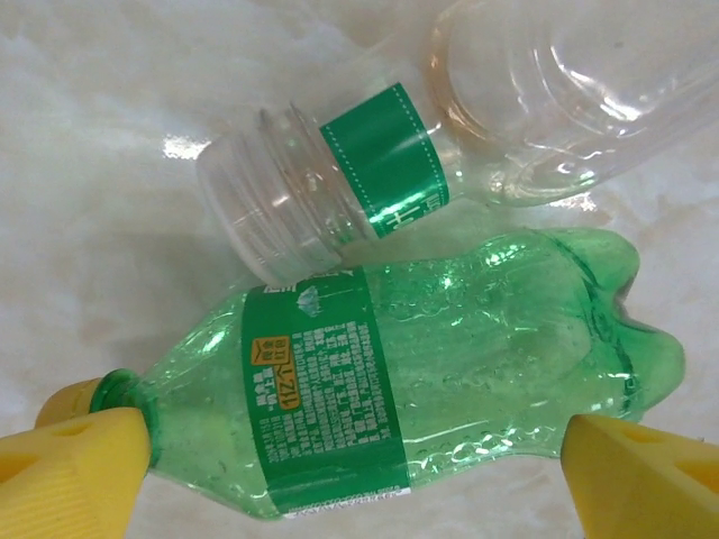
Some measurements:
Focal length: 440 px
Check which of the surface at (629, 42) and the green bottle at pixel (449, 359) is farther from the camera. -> surface at (629, 42)
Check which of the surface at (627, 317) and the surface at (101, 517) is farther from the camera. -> surface at (627, 317)
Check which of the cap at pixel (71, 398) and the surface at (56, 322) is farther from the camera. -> surface at (56, 322)
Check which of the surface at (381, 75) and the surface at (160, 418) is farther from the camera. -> surface at (381, 75)
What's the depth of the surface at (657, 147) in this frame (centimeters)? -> 14.0
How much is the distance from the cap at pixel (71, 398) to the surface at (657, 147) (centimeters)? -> 19.0
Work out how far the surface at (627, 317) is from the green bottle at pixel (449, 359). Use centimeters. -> 4.8
